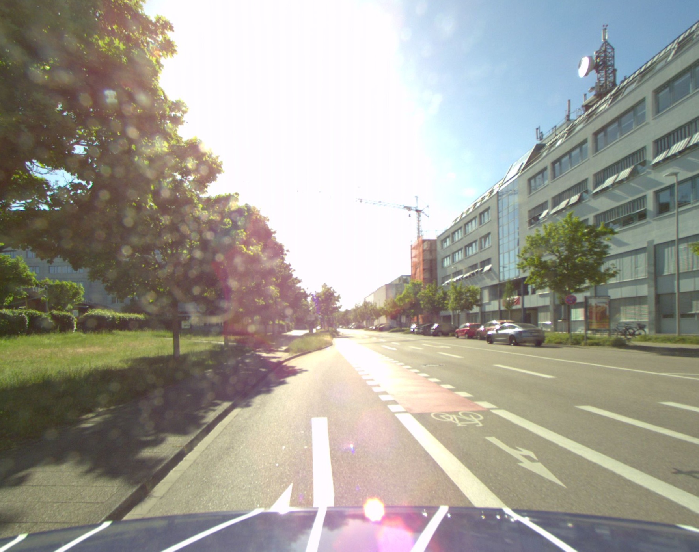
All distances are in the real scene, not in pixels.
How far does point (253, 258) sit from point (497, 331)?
712 inches

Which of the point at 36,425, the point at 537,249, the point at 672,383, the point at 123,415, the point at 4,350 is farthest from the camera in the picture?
the point at 537,249

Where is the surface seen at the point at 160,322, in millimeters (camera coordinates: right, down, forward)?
(-24904, 6056, 44761)

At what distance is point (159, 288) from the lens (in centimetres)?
1277

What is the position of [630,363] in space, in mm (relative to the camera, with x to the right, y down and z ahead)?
(9966, 3201, 13315)

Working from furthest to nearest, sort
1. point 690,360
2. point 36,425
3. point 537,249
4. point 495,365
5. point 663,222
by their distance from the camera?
point 663,222 > point 537,249 > point 690,360 > point 495,365 > point 36,425

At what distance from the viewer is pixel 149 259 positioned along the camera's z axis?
14.0 metres

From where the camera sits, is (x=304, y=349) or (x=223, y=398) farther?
(x=304, y=349)

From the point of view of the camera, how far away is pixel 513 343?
2307 centimetres

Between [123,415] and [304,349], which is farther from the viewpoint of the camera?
[304,349]

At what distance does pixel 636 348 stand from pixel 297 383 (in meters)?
18.5

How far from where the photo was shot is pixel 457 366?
12.9 metres

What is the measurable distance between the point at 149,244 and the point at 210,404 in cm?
386

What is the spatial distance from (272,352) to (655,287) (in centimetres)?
2689

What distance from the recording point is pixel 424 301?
4828 cm

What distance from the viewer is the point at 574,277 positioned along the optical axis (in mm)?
21727

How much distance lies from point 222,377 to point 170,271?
17.9 ft

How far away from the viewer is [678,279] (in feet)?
71.1

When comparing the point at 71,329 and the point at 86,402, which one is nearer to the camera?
the point at 86,402

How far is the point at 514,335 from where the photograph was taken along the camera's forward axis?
23407mm

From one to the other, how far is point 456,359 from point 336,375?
20.3 ft

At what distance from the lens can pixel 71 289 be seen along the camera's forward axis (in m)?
32.4

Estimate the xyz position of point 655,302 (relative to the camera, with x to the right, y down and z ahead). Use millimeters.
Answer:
(21304, 2040, 26914)
